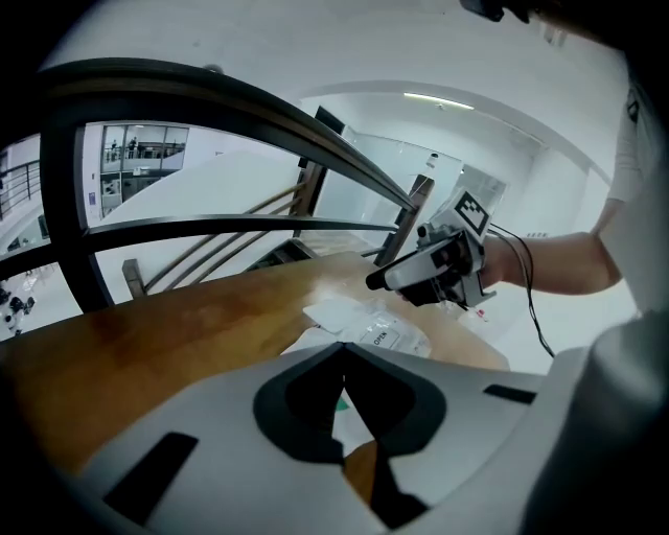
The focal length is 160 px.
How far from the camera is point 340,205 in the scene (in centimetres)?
363.6

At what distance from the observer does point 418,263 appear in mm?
167

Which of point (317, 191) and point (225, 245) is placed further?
point (317, 191)

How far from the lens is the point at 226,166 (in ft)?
3.978

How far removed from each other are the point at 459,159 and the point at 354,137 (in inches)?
94.02

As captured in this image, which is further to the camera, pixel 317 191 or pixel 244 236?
pixel 317 191

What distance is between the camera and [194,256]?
1.342 m

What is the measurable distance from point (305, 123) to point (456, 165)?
3.421 m

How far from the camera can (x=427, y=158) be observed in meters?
2.497

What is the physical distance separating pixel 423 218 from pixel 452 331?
307.5 cm

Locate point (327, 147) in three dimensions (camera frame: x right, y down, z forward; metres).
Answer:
(-0.022, -0.256, 0.295)

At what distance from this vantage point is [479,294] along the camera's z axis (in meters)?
0.176

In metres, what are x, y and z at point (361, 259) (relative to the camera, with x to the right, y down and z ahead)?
(0.074, -0.021, 0.493)

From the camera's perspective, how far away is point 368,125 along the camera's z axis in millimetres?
2923

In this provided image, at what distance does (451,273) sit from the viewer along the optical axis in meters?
0.201

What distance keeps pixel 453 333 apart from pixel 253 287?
439 millimetres

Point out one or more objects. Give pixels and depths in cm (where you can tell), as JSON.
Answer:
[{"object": "pack", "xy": [366, 324], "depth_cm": 17.9}, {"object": "dark curved railing", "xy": [261, 114]}]

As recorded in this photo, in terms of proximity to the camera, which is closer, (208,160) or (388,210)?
(208,160)
